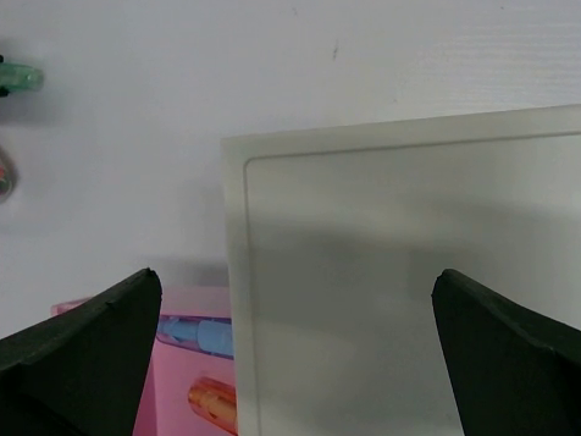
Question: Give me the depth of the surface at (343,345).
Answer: 0.195 metres

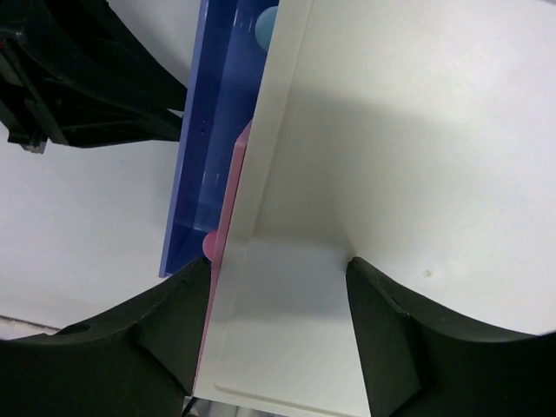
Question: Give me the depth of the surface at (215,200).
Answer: 0.295 metres

